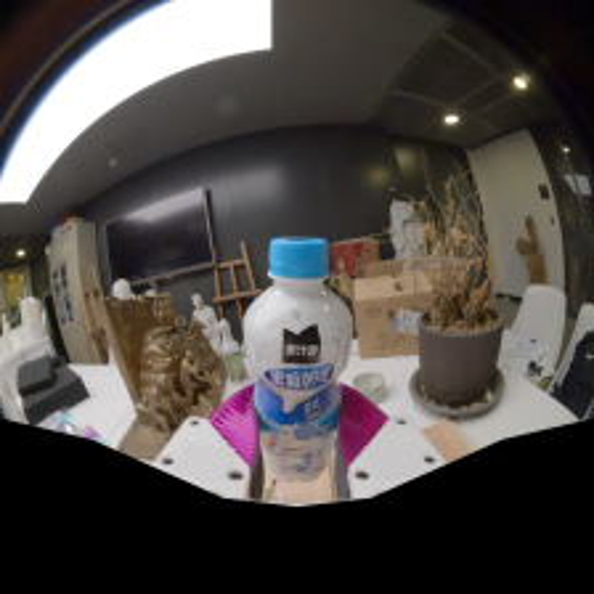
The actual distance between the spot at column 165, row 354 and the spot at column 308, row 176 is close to 7.7 ft.
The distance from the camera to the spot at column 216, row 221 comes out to 7.5 ft.
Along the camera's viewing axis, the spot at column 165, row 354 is 1.8 ft out.
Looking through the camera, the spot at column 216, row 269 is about 7.6 ft away.
